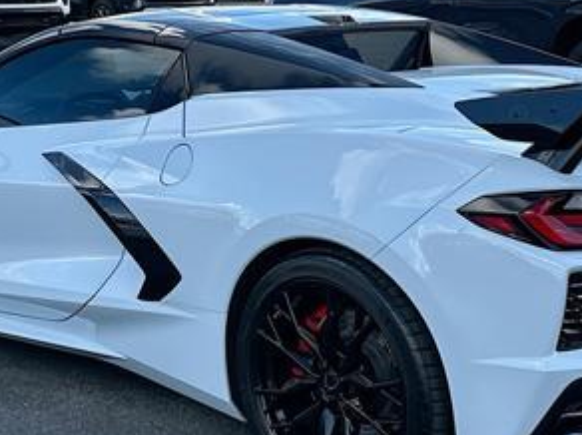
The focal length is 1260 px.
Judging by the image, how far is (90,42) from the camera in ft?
14.6

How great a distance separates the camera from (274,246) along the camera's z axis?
352 centimetres

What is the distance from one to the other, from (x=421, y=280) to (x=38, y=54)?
82.9 inches

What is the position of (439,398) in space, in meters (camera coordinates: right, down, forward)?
(0.37, 0.45, 3.15)

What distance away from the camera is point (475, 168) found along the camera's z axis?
309cm

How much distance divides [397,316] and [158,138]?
113 centimetres

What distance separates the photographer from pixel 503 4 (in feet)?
30.2

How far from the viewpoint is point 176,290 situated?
3.85 metres

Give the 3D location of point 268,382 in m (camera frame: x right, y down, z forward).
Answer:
(-0.07, 0.48, 3.66)

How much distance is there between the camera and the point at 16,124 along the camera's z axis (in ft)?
15.0

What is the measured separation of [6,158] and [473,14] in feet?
18.5

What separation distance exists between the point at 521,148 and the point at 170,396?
1.93m

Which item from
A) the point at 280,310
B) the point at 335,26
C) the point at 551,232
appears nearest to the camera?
the point at 551,232

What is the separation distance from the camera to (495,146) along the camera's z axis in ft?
10.2

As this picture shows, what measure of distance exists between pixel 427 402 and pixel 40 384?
196cm

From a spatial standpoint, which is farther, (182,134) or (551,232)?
(182,134)

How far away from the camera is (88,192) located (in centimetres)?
410

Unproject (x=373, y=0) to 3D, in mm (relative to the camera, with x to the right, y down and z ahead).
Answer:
(662, -1729, 10090)

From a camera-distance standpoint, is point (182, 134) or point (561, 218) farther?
point (182, 134)

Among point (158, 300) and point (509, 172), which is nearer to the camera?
point (509, 172)

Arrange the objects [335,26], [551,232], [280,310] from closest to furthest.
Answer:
[551,232] < [280,310] < [335,26]

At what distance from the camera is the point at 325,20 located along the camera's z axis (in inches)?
172

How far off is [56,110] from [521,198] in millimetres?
2005
